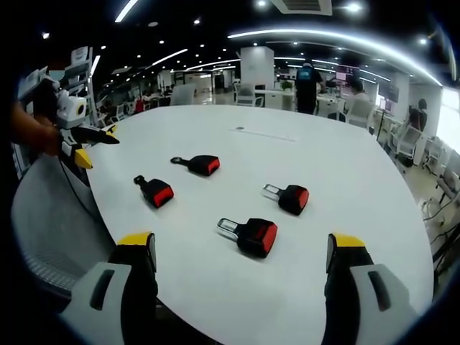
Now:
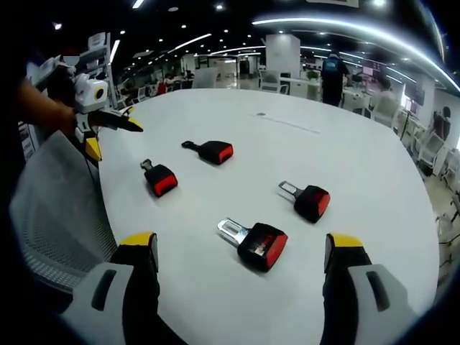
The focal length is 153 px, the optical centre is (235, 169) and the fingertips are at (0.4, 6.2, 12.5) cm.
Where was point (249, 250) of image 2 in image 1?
[247, 240]
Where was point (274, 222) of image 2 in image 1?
[264, 216]
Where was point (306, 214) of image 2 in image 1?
[289, 208]
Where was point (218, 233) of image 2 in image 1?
[217, 232]
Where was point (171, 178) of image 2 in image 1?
[167, 190]
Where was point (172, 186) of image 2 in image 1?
[169, 197]
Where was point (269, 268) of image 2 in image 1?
[266, 253]
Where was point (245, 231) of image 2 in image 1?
[241, 227]
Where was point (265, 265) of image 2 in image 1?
[263, 250]
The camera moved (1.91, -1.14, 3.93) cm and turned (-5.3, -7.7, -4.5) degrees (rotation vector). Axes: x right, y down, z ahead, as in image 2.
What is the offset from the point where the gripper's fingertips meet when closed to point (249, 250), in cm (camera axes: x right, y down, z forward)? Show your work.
Same point in image 1: (247, 240)
Lens distortion: too large to triangulate
Estimated depth: about 14.8 cm
Right of the camera: about 1.5 cm
Down from the camera: about 8.8 cm
From the fingertips = (right, down, depth) - fingertips = (1.5, 8.8, 14.8) - (0.4, 6.2, 12.5) = (1.1, 2.6, 2.3) cm
Between the fingers? no
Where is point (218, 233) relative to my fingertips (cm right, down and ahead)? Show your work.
Same point in image 1: (217, 232)
Lens distortion: small
With the camera's turn undone = (217, 232) rotated by (5.3, 7.7, 4.5) degrees = (234, 215)
Disparity in y = 215 - 233 = -18 px
Pixels from centre = 215 - 169 = 46 px
Depth = (focal length * move down - pixels from centre * move ahead) / disparity = (153 * (-1.14) - 46 * 3.93) / (-18) = (-174.42 - 180.78) / (-18) = -355.2 / (-18) = 19.7 cm
Right of the camera: about -2.4 cm
Down from the camera: about 8.8 cm
From the fingertips = (right, down, depth) - fingertips = (-2.4, 8.8, 19.7) - (0.4, 6.2, 12.5) = (-2.8, 2.6, 7.2) cm
Between the fingers? no
